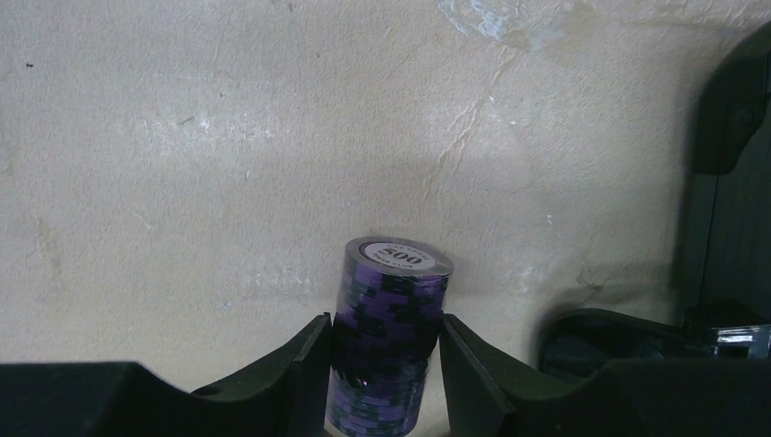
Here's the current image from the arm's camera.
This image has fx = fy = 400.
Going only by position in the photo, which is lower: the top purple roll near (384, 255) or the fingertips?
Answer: the fingertips
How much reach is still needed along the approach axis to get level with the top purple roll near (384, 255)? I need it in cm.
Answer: around 1.0 cm
